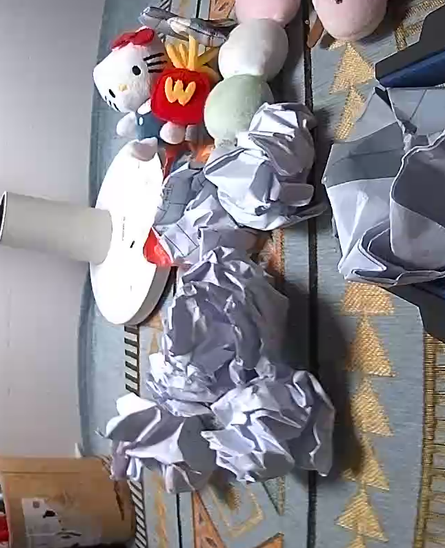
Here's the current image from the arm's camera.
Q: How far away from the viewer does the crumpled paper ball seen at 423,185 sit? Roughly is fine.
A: 0.08 m
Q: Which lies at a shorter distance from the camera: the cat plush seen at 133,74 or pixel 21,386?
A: the cat plush seen at 133,74
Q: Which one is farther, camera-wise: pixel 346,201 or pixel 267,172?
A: pixel 267,172
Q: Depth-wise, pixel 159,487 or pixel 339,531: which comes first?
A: pixel 339,531
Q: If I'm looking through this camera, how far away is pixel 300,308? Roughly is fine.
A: 0.21 m
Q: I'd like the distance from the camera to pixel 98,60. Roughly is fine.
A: 0.44 m
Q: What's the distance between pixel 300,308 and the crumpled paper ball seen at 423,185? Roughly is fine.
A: 0.13 m
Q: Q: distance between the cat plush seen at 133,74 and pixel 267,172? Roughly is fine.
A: 0.14 m
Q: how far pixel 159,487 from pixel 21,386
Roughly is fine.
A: 0.18 m
